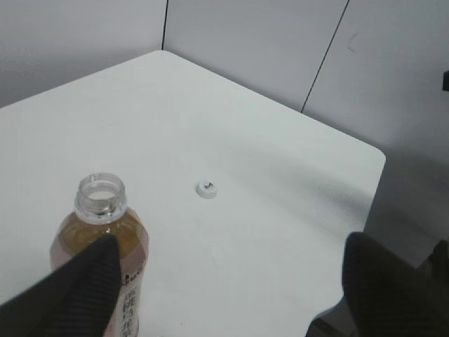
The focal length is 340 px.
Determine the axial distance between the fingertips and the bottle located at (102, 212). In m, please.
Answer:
0.078 meters along the approach axis.
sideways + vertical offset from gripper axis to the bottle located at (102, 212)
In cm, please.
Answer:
Shift 7.5 centimeters to the left and 2.8 centimeters down.
